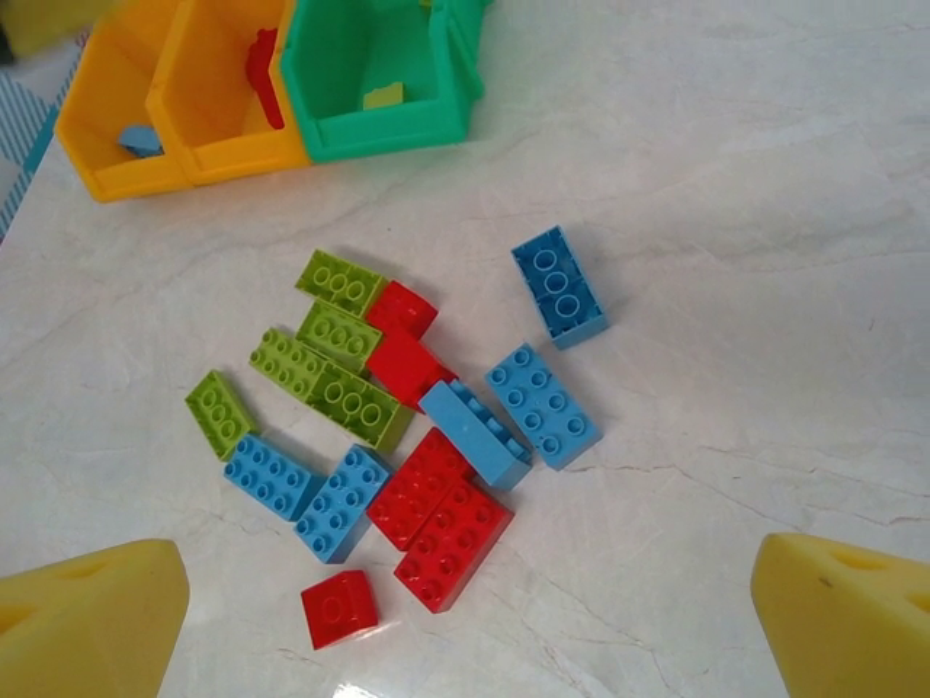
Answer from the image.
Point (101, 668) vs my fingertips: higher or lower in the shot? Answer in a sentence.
In the shot, point (101, 668) appears lower than the fingertips.
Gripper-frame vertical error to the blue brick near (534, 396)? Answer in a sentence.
Shift 8.4 centimeters down.
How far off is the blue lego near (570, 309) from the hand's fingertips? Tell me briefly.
24.1 centimeters in a straight line.
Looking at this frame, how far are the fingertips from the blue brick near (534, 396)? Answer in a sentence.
The gap is 21.7 centimeters.
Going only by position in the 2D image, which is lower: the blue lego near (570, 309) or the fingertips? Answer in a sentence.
In the 2D image, the fingertips appear lower than the blue lego near (570, 309).
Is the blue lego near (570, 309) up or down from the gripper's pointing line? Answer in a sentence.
The gripper should go down.
